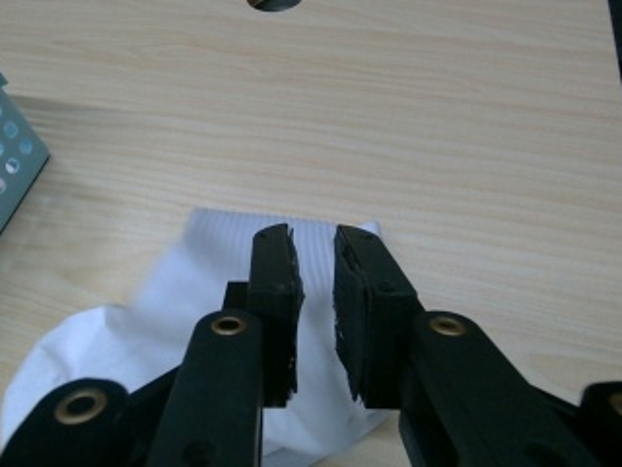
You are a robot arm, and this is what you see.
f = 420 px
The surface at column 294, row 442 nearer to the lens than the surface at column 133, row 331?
Yes
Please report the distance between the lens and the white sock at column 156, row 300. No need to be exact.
9 in
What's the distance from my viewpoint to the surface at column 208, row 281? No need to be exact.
9 in
